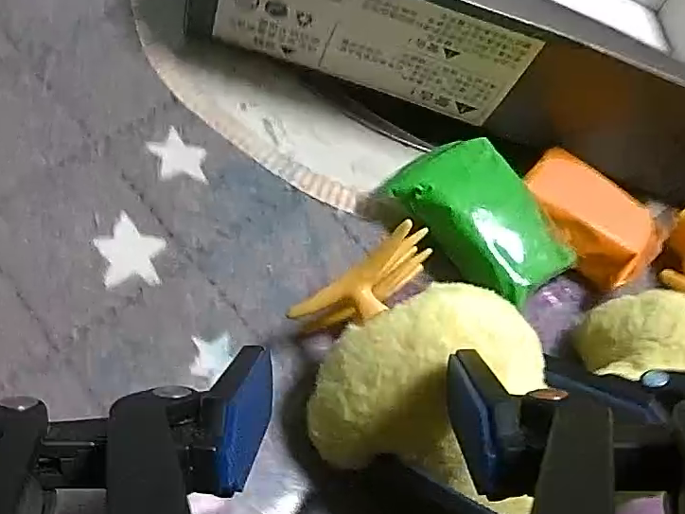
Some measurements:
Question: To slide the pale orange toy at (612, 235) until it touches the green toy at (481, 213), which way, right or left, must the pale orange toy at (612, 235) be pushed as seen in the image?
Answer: Left.

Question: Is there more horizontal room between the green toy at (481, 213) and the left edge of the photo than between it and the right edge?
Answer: Yes.

